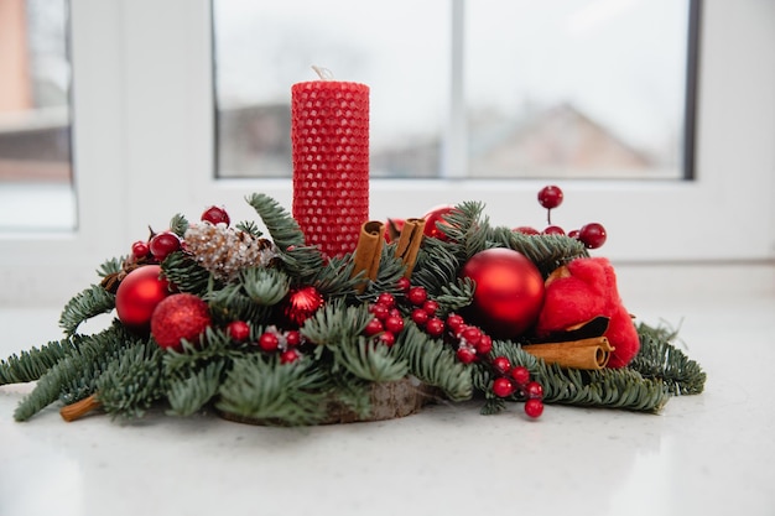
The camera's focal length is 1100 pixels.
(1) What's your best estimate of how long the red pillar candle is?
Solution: Around 122 mm, longest side.
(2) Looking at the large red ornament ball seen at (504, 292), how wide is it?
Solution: It's about 62 mm across.
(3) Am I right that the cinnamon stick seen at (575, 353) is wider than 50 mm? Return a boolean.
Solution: false
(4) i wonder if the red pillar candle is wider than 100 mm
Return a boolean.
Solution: false
